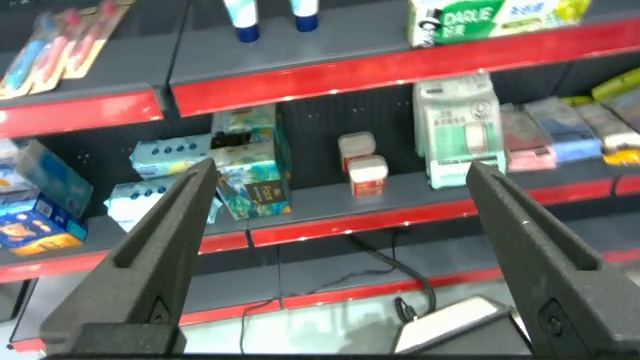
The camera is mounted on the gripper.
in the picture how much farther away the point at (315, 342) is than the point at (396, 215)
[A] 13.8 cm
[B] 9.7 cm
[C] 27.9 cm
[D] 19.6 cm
C
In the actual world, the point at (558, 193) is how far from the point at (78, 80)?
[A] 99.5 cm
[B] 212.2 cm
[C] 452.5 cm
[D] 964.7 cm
A
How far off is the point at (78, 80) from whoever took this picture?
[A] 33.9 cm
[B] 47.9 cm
B
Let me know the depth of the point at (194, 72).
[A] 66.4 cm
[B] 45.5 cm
B
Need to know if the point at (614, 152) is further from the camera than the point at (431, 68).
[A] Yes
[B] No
A
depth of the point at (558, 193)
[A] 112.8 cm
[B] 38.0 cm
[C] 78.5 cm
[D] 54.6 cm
C
